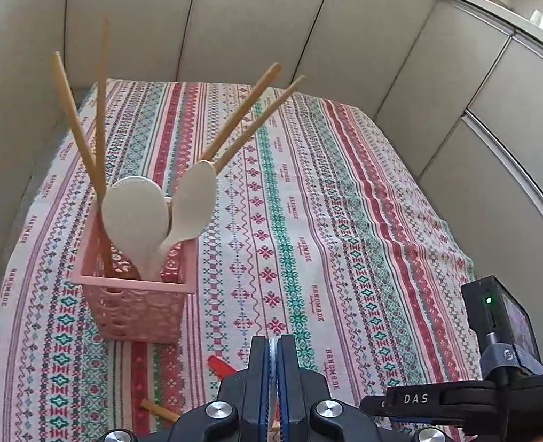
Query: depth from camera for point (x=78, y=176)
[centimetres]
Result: The depth is 36.2 cm.
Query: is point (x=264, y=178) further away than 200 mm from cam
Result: Yep.
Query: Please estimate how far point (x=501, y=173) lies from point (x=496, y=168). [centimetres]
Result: Around 2.3 cm.
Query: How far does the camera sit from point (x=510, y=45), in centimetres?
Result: Roughly 67.2 cm.
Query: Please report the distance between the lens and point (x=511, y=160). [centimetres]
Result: Close to 72.3 cm.
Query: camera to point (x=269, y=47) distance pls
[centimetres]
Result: Around 102.1 cm.
